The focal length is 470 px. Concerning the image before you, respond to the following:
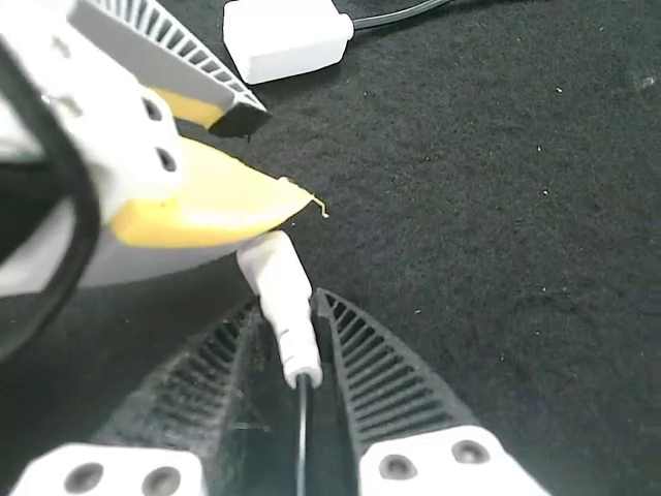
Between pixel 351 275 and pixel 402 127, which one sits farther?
pixel 402 127

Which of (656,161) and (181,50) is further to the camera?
(656,161)

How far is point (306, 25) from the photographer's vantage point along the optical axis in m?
0.201

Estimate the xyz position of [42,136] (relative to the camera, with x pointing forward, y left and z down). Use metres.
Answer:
(0.060, 0.036, -0.013)

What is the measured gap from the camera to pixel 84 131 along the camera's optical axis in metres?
0.063

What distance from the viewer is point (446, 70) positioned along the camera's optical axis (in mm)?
230

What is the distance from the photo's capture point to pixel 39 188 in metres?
0.064

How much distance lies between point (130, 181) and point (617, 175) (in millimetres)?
225

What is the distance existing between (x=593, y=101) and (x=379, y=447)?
0.230 metres

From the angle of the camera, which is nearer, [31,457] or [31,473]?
[31,473]

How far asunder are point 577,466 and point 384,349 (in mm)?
113

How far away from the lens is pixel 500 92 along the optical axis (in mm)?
230

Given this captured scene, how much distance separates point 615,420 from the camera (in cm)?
17.4

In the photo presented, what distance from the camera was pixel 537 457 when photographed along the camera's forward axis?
0.164 metres

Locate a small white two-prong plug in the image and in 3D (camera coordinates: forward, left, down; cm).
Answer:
(271, 267), at (12.7, 1.4, 0.7)

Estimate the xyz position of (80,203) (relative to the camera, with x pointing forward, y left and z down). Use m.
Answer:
(0.065, 0.034, -0.005)

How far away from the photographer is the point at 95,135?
6.4cm

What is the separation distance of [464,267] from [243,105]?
4.39 inches
